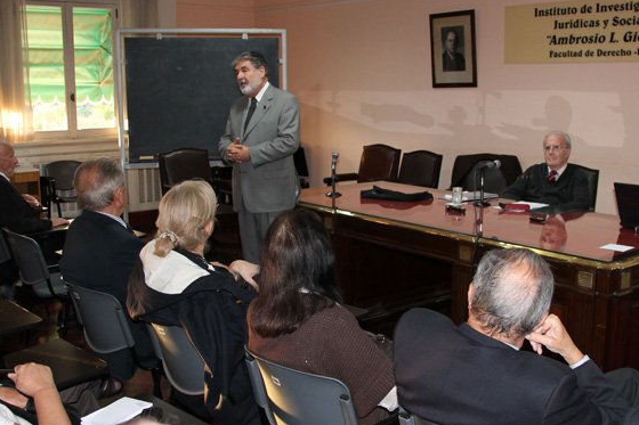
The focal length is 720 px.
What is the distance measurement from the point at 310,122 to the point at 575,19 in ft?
11.9

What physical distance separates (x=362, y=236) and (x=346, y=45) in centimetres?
379

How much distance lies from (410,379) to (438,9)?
17.7 feet

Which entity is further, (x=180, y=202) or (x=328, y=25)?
(x=328, y=25)

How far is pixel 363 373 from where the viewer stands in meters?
2.18

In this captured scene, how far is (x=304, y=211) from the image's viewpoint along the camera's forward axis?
7.82 ft

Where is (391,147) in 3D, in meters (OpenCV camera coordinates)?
(0.72, -0.64, 7.13)

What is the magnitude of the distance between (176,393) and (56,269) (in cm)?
194

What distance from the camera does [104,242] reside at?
3.17 meters

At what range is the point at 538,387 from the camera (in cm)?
157

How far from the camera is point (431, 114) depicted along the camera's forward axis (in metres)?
6.81

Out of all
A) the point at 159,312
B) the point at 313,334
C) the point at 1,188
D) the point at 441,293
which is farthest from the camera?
the point at 441,293

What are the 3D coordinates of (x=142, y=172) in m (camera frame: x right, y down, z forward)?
(-2.03, -0.46, 8.45)

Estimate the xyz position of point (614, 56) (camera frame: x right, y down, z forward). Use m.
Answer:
(2.18, -1.15, 5.26)

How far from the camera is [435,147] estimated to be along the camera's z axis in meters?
6.81

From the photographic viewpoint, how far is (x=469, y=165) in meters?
6.16

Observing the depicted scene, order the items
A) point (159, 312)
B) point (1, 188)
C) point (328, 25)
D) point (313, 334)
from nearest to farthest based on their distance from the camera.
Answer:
point (313, 334) → point (159, 312) → point (1, 188) → point (328, 25)

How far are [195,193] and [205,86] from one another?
4.32 metres

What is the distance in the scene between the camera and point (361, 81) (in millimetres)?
7669

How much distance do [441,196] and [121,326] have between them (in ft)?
8.50

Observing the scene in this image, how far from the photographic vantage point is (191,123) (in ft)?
22.7

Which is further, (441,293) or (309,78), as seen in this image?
(309,78)

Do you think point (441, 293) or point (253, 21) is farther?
point (253, 21)
